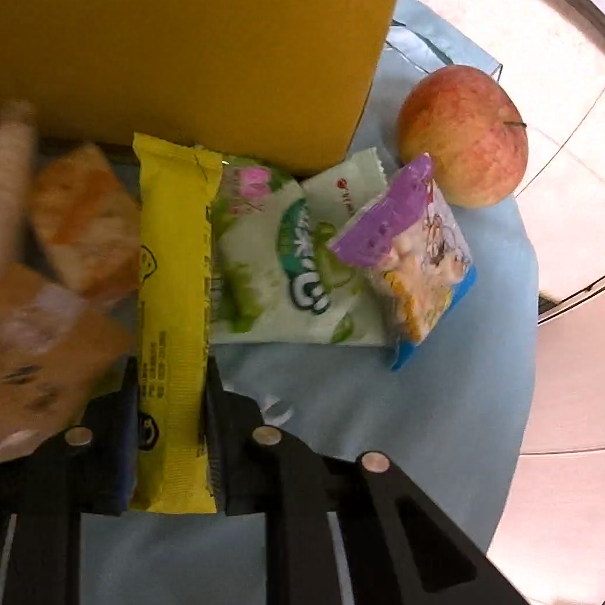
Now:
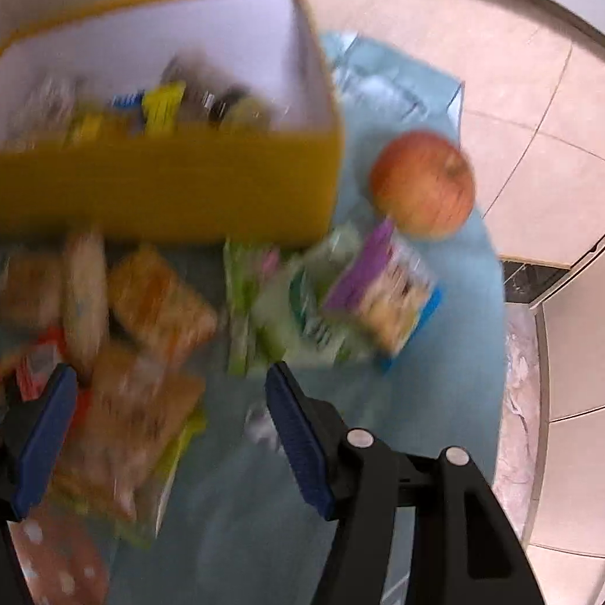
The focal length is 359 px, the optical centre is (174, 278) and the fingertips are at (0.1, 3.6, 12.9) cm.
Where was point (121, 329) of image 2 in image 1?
[37, 251]
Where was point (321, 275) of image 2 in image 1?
[327, 212]
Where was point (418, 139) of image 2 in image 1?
[470, 73]
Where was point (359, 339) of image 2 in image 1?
[368, 313]
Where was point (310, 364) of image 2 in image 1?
[295, 336]
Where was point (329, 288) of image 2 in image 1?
[338, 230]
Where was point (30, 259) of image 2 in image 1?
out of view
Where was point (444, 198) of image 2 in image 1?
[498, 149]
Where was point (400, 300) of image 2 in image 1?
[433, 267]
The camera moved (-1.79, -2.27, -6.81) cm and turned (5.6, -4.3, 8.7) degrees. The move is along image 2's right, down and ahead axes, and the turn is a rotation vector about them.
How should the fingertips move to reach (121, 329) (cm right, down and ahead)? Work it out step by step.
Same point in image 1: (37, 251)
Lens distortion: too large to triangulate
Depth by eye ≈ 24.1 cm
Right of the camera = (x - centre x) * depth / focal length = (121 - 174) * 24.1 / 359 = -3.6 cm
Down from the camera = (y - centre y) * depth / focal length = (329 - 278) * 24.1 / 359 = 3.4 cm
Offset = (right, down, depth) - fingertips = (-3.6, 3.4, 24.1) - (0.1, 3.6, 12.9) = (-3.7, -0.2, 11.2) cm
Between the fingers? no
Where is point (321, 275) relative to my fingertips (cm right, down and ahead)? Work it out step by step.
Same point in image 1: (327, 212)
Lens distortion: too large to triangulate
Depth by eye ≈ 20.6 cm
Right of the camera ≈ 9.0 cm
Down from the camera ≈ -0.2 cm
Offset = (right, down, depth) - fingertips = (9.0, -0.2, 20.6) - (0.1, 3.6, 12.9) = (8.9, -3.8, 7.7) cm
Between the fingers? no
